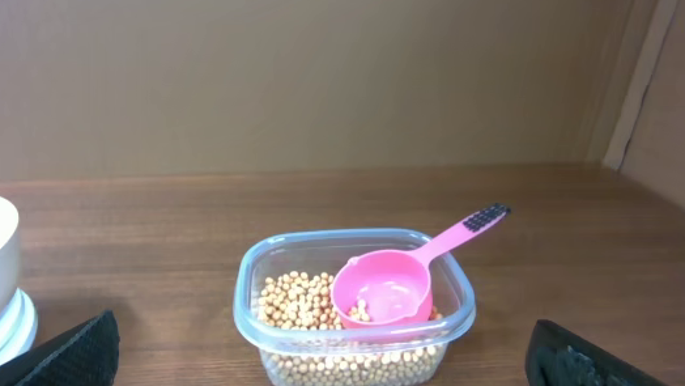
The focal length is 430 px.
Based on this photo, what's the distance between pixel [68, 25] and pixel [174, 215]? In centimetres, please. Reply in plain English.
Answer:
Measured in 3D, the distance from pixel [68, 25] to pixel [174, 215] is 27.0 centimeters.
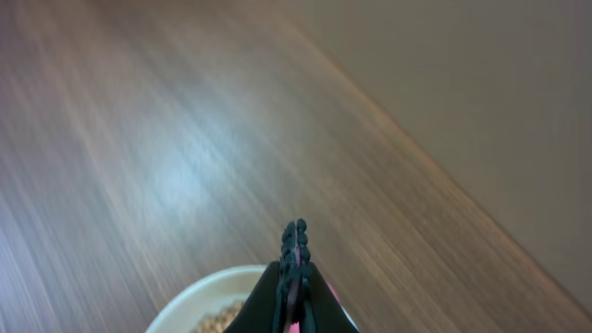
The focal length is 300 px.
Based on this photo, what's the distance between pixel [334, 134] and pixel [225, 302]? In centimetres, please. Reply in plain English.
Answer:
Measured in 3D, the distance from pixel [334, 134] to pixel [225, 302] is 25.8 centimeters.
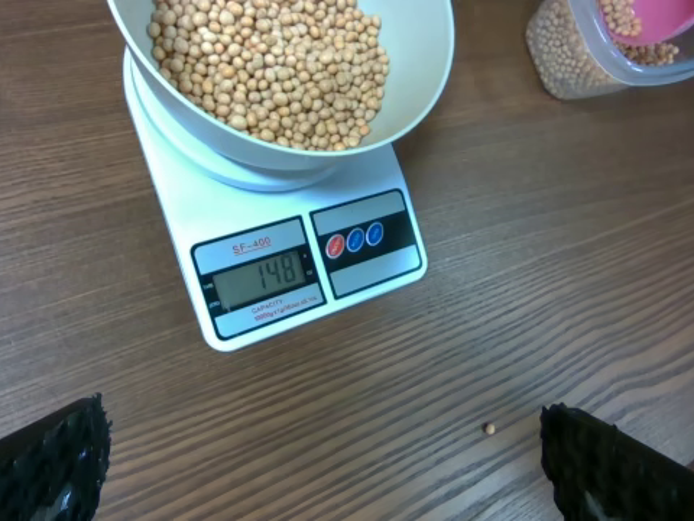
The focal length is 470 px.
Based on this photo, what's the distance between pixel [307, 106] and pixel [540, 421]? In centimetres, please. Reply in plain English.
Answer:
Measured in 3D, the distance from pixel [307, 106] to pixel [540, 421] is 27.3 centimeters.
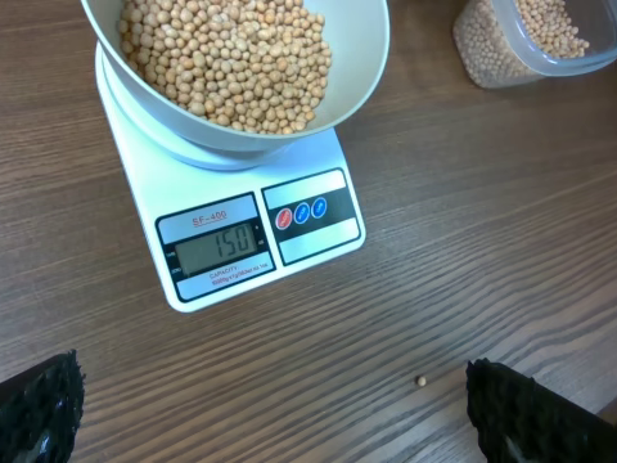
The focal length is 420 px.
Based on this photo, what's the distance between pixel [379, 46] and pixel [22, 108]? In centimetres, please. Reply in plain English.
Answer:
Measured in 3D, the distance from pixel [379, 46] to pixel [22, 108] is 22.2 centimeters.
